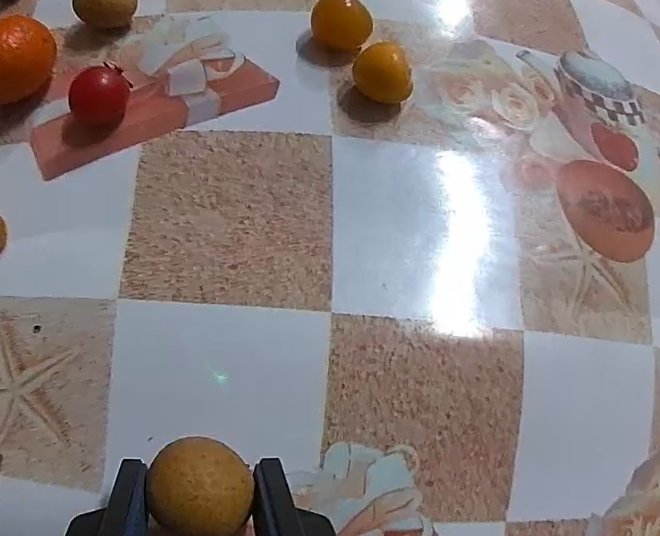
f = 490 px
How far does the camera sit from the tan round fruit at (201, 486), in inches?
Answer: 3.7 in
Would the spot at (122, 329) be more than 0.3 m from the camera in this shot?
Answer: No
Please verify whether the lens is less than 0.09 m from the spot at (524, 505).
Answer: No
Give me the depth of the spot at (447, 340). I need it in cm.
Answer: 15.1 cm
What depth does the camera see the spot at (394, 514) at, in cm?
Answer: 13.4 cm
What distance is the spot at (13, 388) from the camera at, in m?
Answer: 0.130 m
